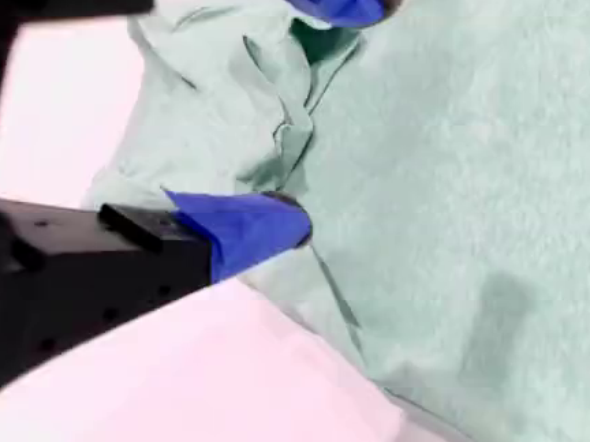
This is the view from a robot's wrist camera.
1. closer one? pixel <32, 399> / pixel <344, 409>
pixel <344, 409>
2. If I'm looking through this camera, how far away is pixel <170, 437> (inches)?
10 inches
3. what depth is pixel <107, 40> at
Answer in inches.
14 inches
